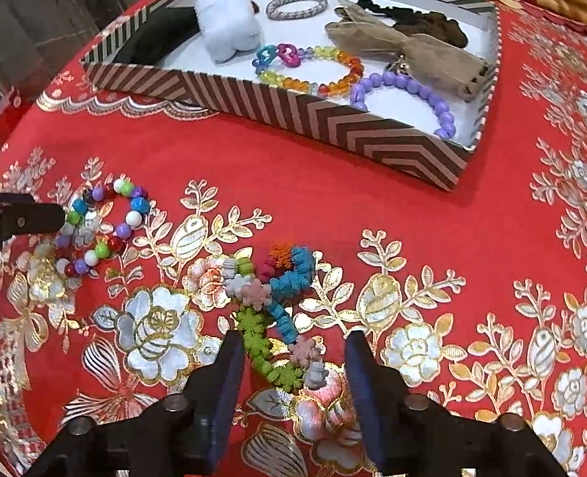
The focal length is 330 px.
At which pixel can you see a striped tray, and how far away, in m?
(285, 114), 0.177 m

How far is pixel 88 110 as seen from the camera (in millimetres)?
245

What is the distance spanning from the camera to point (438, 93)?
187 mm

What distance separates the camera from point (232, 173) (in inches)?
7.30

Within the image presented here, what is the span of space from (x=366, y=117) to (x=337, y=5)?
8.28 inches

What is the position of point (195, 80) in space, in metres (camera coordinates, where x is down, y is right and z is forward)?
(-0.101, -0.061, 0.184)

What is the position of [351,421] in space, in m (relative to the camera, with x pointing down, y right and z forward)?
(0.078, 0.025, 0.124)

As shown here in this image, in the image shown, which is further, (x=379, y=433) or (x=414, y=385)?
(x=414, y=385)

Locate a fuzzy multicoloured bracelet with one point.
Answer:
[275, 305]

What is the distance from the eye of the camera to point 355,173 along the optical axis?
0.177 meters

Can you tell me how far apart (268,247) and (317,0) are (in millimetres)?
278

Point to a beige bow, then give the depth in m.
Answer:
[412, 51], 0.182 m

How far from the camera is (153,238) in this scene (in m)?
0.174

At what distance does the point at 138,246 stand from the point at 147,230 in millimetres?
10

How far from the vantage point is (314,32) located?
242 millimetres

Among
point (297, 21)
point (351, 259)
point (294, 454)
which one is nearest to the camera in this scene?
point (294, 454)

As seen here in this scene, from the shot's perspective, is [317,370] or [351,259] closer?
[317,370]

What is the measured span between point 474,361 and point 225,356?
11.2 cm

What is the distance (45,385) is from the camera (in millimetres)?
142

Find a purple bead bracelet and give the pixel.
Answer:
(412, 98)

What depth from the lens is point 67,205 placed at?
19.7cm
